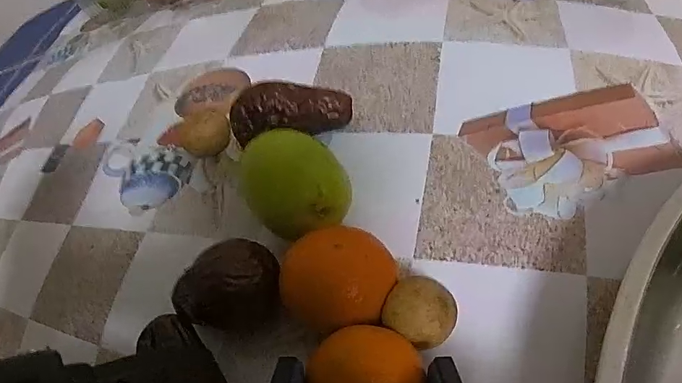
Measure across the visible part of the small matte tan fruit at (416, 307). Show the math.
Real span ~ 2.3 cm
Edge pixels: (391, 290), (452, 331)
Span in the image = sqrt((452 - 391)**2 + (331 - 290)**2) = 73 px
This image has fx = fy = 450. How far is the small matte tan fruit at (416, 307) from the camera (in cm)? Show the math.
Distance = focal length * real span / span in the image = 450 * 2.3 / 73 = 14.2 cm
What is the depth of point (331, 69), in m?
0.221
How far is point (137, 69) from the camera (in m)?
0.277
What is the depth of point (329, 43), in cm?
23.1
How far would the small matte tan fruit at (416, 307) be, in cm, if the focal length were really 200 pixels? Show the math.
Distance = focal length * real span / span in the image = 200 * 2.3 / 73 = 6.3 cm
